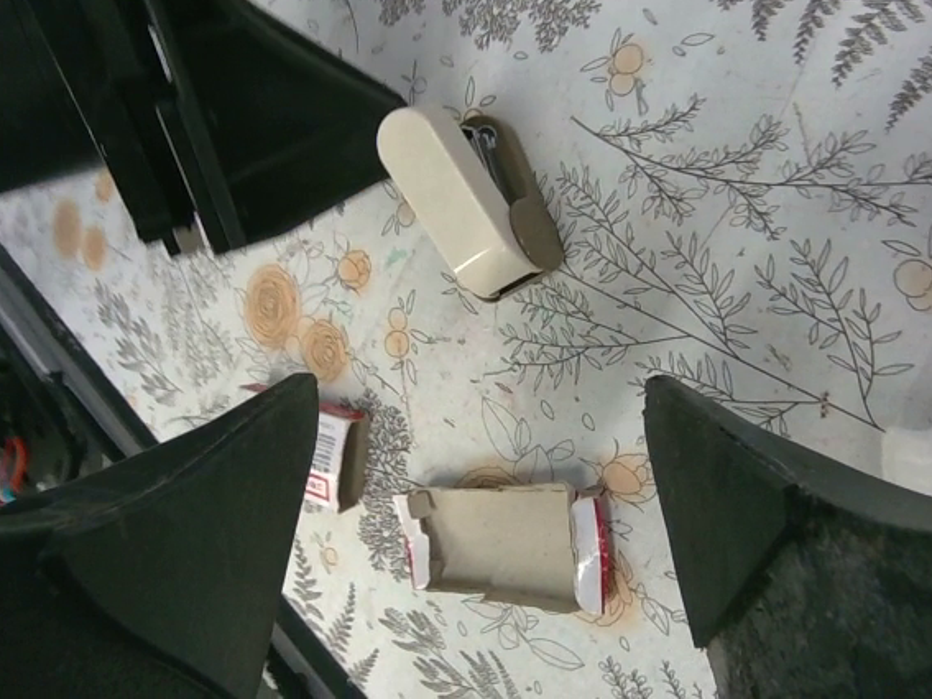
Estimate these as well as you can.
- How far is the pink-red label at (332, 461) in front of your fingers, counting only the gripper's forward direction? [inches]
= 1.5
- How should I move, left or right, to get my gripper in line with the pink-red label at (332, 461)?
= left
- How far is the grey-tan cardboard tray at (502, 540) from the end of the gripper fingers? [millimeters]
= 104
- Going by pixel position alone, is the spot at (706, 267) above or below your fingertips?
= above
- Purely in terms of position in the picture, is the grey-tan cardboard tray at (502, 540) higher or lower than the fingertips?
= lower
